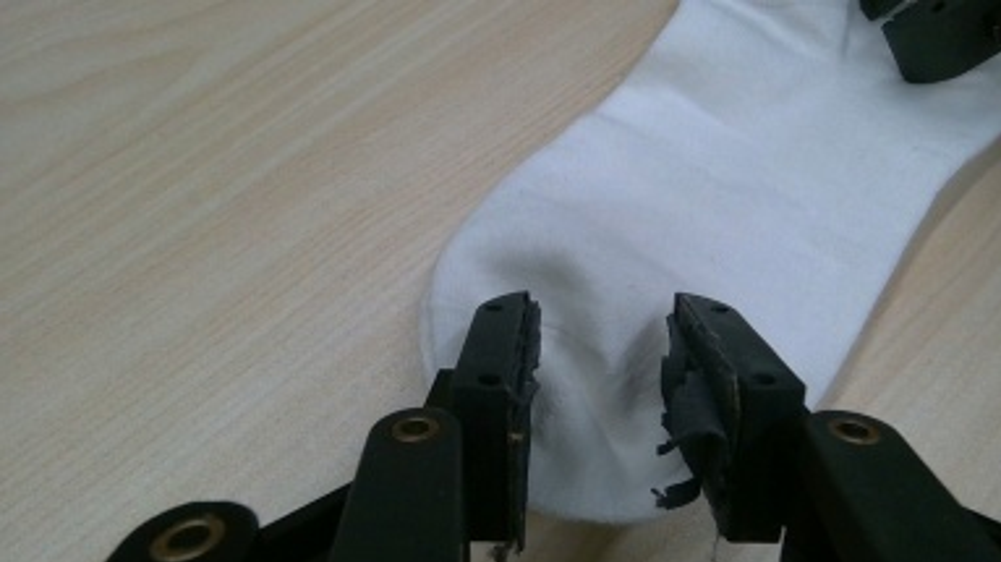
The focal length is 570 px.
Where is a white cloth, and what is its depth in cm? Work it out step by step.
Position in the image: (735, 189)
Edges: (602, 105), (846, 353)
Span in the image = √((846 − 602)² + (353 − 105)²) = 348 px
True span ≈ 8.5 cm
Depth = focal length × true span ÷ span in the image = 570 × 8.5 ÷ 348 = 13.9 cm
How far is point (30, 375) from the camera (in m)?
0.117
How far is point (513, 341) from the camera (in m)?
0.082
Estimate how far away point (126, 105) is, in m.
0.149
